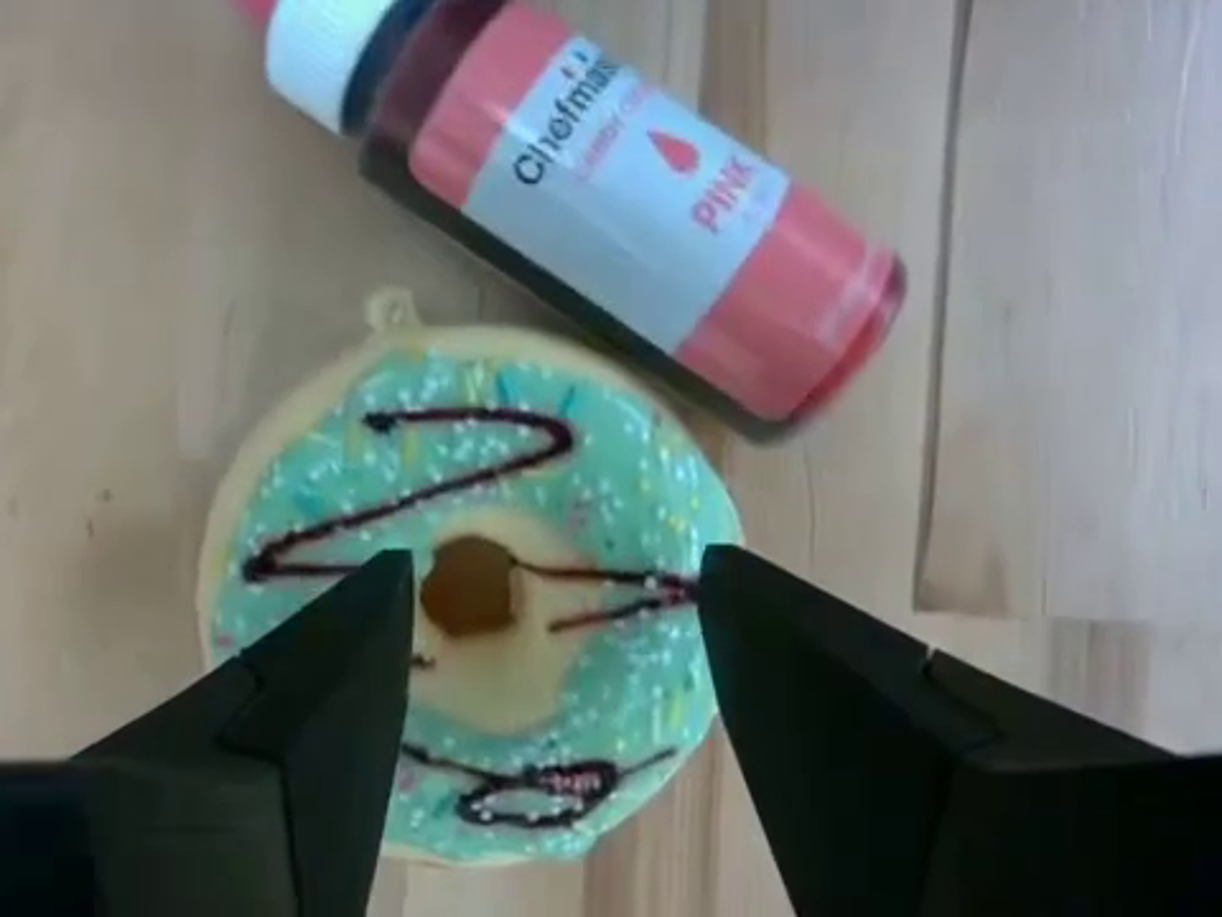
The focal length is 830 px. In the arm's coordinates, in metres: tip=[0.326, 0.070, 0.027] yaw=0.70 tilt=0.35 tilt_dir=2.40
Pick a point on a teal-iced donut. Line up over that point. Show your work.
Teal-iced donut: pixel (459, 434)
Where the gripper would land: (577, 587)
Offset right in the image ~ -0.016 m
Offset up in the image ~ 0.021 m
Image right, in the arm's axes = (cos(yaw), sin(yaw)) = (cos(0.70), sin(0.70)) = (0.765, 0.644)
Image up, in the arm's axes = (-sin(yaw), cos(yaw)) = (-0.644, 0.765)
Move = offset right * image right + offset up * image up = -0.016 * (0.765, 0.644) + 0.021 * (-0.644, 0.765) = (-0.026, 0.006) m
New position = tip + move = (0.326, 0.070) + (-0.026, 0.006) = (0.300, 0.076) m
Distance to move = sqrt((-0.026)**2 + 0.006**2) = 0.027 m
Lined up to begin with (within 0.02 m)? 0.027 >= 0.02, so no
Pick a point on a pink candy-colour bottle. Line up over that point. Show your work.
Pink candy-colour bottle: pixel (589, 187)
Where the gripper would land: (577, 587)
Offset right in the image ~ 0.001 m
Offset up in the image ~ 0.054 m
Image right, in the arm's axes = (cos(yaw), sin(yaw)) = (cos(0.70), sin(0.70)) = (0.765, 0.644)
Image up, in the arm's axes = (-sin(yaw), cos(yaw)) = (-0.644, 0.765)
Move = offset right * image right + offset up * image up = 0.001 * (0.765, 0.644) + 0.054 * (-0.644, 0.765) = (-0.034, 0.042) m
New position = tip + move = (0.326, 0.070) + (-0.034, 0.042) = (0.292, 0.112) m
Distance to move = sqrt((-0.034)**2 + 0.042**2) = 0.054 m
Lined up to begin with (within 0.02 m)? 0.054 >= 0.02, so no
